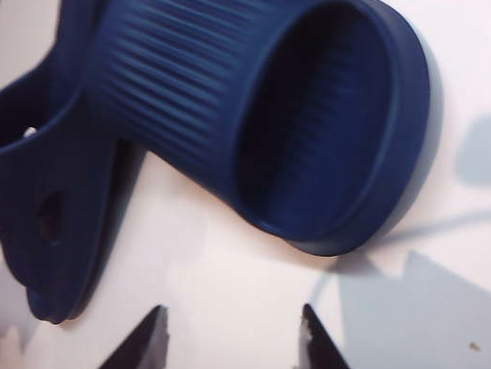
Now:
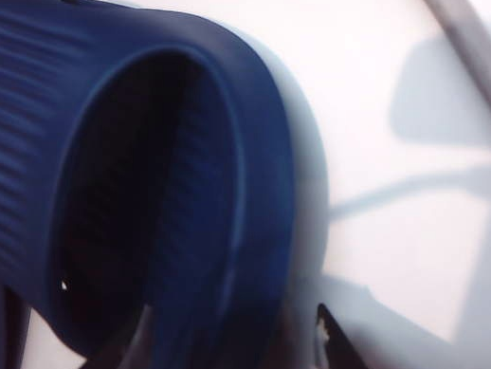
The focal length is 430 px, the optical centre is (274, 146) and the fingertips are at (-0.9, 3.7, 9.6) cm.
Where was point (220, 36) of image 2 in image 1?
[376, 2]
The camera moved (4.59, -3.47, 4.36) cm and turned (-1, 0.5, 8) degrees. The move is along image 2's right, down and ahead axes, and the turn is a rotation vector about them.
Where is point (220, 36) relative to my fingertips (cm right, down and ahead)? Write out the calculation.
In image 1: (376, 2)
Lens distortion: small
Corrected for the turn = (376, 2) rotated by (1, -0.5, -8) degrees = (351, -19)
Shift in x = 351 - 220 = 131 px
Pixels from centre = 351 - 274 = 77 px
Depth = (focal length * move right - pixels from centre * move ahead) / shift = (430 * 4.59 - 77 * 4.36) / 131 = (1973.7 - 335.72) / 131 = 1637.98 / 131 = 12.5 cm
Right of the camera = (x - centre x) * depth / focal length = (220 - 274) * 12.5 / 430 = -1.6 cm
Down from the camera = (y - centre y) * depth / focal length = (36 - 146) * 12.5 / 430 = -3.2 cm
From the fingertips = (right, down, depth) - fingertips = (-1.6, -3.2, 12.5) - (-0.9, 3.7, 9.6) = (-0.7, -6.9, 2.9) cm
Between the fingers? no
